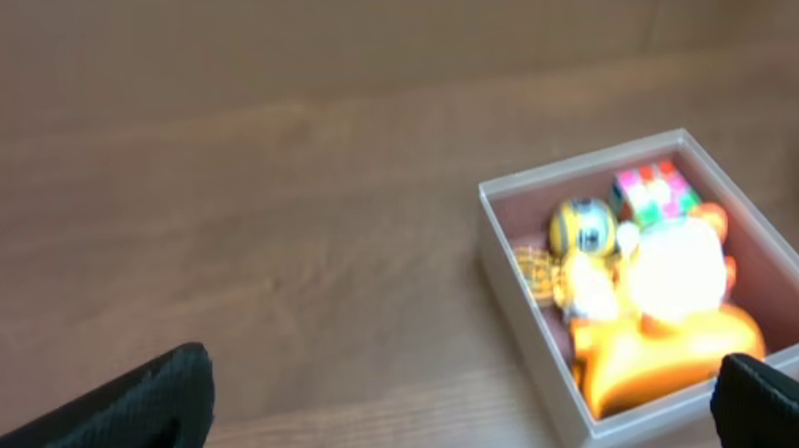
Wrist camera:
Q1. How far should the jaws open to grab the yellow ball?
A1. ~5.4 cm

